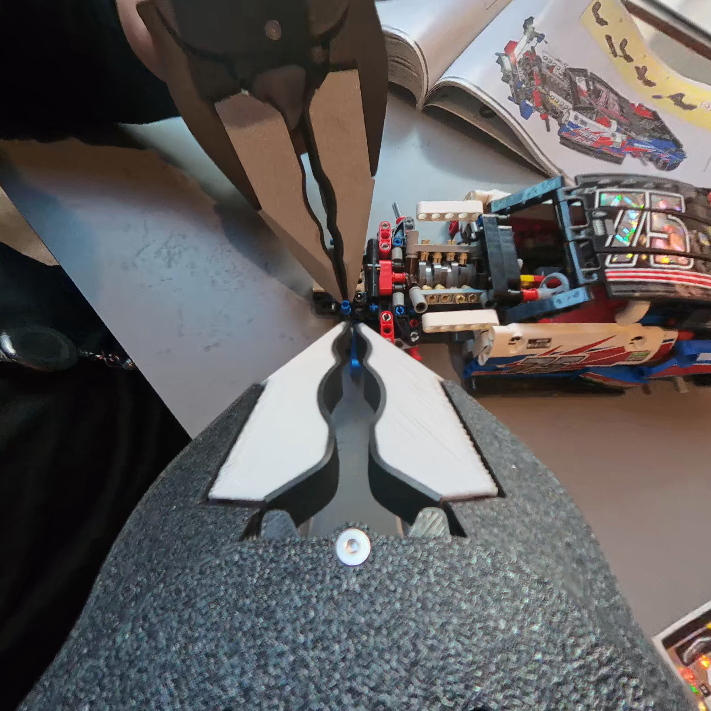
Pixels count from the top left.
| the surface at 551,287–the open instruction booklet at pixel 577,88 distance | 0.23 metres |
| the open instruction booklet at pixel 577,88 camera depth | 0.26 metres |
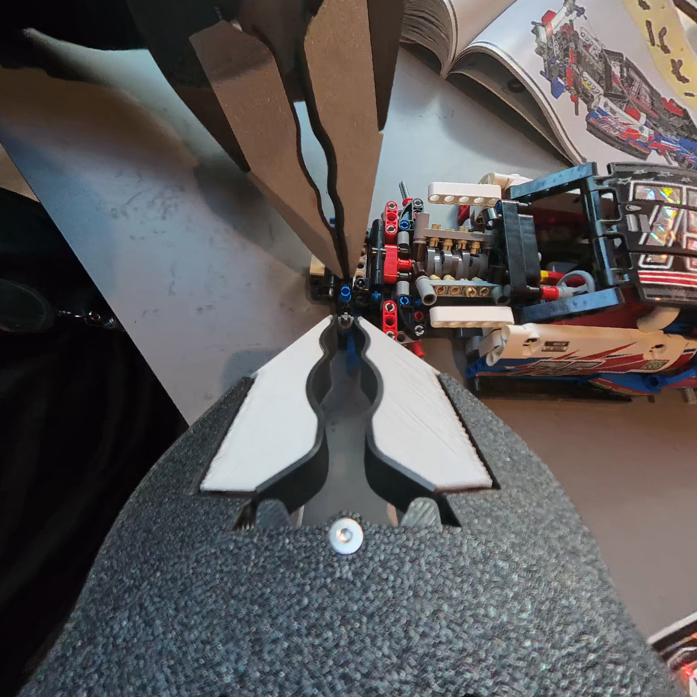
| the surface at 35,180–the instruction book at pixel 528,56 distance | 0.35 metres |
| the instruction book at pixel 528,56 camera depth | 0.21 metres |
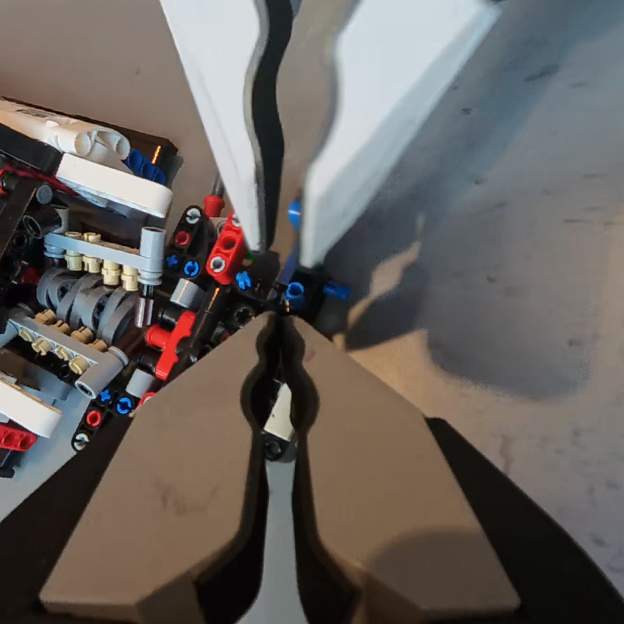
| the surface at 15,1–the surface at 280,293 distance | 0.23 metres |
| the surface at 117,420 camera depth | 0.09 metres |
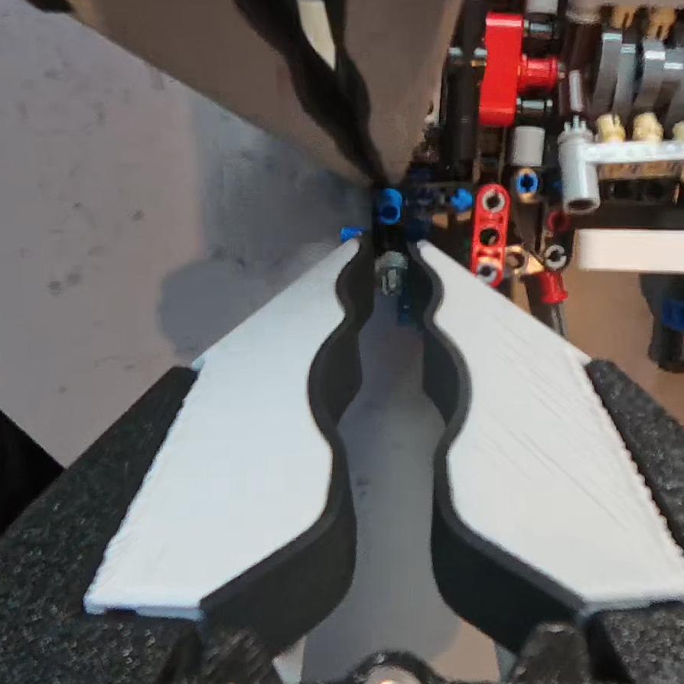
| the surface at 450,226–the small grey pin at pixel 388,275 distance | 0.02 metres |
| the small grey pin at pixel 388,275 camera depth | 0.15 metres |
